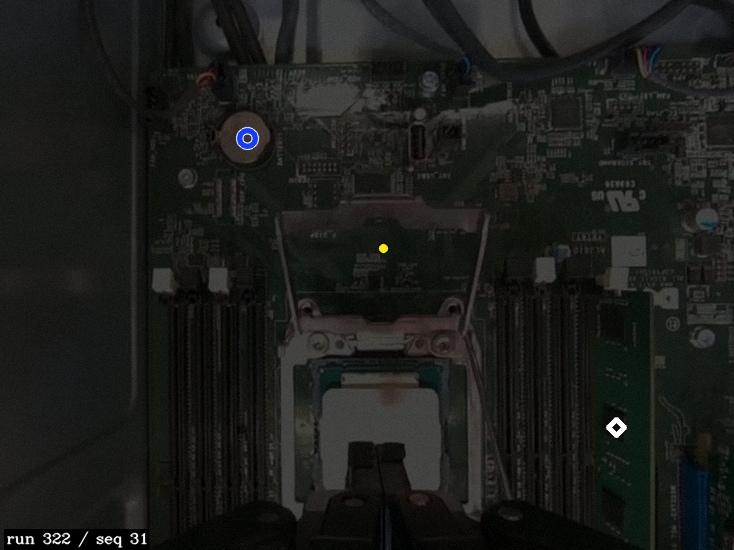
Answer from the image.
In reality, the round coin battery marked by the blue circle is 0.9 in wide.
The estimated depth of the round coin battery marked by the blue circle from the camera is 7.8 in.
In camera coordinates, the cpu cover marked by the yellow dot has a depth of 7.9 in.
